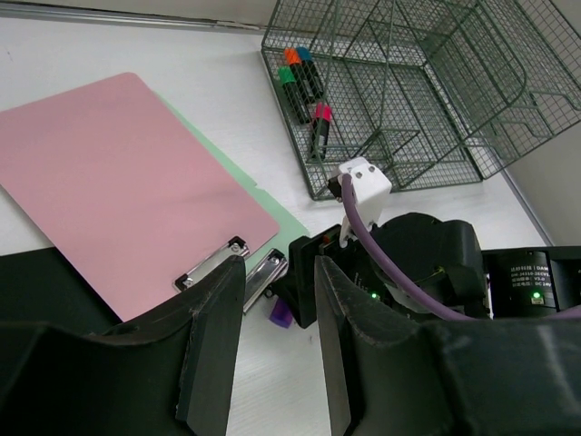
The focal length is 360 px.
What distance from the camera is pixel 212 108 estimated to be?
52.0 cm

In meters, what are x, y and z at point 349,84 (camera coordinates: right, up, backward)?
(0.108, 0.263, -0.670)

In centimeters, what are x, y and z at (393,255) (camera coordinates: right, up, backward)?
(7.1, -2.3, -25.0)

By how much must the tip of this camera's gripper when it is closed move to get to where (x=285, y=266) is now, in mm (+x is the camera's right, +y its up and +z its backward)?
(-3, -37, -288)

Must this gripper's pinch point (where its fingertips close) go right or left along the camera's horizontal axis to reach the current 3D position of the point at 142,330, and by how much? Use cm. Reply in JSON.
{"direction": "left", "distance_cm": 2.5}

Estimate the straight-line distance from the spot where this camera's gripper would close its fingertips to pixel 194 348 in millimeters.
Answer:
78

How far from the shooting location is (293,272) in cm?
36.4

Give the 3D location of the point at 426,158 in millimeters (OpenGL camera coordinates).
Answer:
(249, 121, -663)

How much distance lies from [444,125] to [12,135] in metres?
0.722

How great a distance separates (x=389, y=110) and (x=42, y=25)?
0.565m

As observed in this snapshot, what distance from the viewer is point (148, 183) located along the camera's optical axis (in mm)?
428

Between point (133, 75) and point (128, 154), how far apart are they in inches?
5.29

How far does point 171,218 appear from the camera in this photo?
0.419 meters

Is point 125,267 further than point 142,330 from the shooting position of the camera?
Yes

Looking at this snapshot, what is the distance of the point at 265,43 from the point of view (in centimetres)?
62.6

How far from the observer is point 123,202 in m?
0.406

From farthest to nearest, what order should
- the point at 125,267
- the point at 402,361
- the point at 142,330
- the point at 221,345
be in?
the point at 125,267 → the point at 221,345 → the point at 142,330 → the point at 402,361

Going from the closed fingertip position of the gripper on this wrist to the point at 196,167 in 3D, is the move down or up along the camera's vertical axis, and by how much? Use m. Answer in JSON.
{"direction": "up", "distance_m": 0.089}

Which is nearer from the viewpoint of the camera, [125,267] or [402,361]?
[402,361]

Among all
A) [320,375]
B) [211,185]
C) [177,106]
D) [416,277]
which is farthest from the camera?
[177,106]

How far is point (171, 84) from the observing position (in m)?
0.510

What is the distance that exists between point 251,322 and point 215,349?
32.6 cm

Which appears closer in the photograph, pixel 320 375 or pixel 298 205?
pixel 320 375

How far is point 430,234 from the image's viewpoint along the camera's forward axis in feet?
0.802

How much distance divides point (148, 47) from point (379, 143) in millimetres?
400

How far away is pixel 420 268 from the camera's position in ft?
0.769

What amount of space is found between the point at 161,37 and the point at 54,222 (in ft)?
1.102
